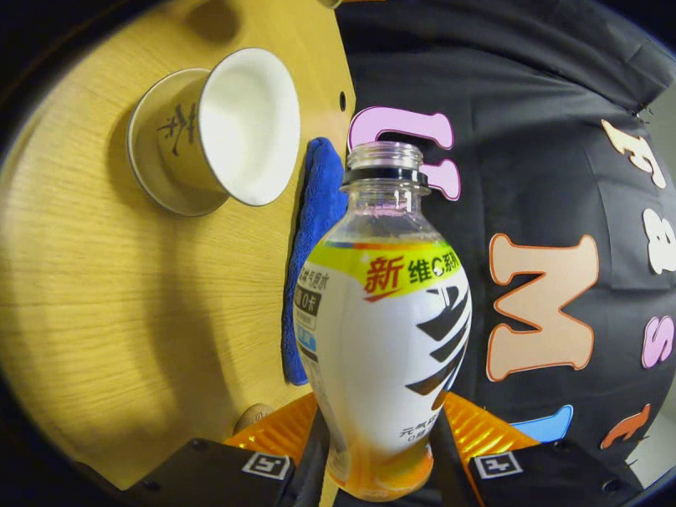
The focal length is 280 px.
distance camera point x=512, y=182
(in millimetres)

581 millimeters

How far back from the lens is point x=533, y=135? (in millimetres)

597 millimeters

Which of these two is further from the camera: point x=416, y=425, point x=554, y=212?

point x=554, y=212

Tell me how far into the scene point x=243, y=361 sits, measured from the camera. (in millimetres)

213 millimeters

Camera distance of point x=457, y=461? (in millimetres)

55 millimeters

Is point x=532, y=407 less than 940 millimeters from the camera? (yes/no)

yes

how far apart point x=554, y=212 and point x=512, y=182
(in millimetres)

148 millimeters

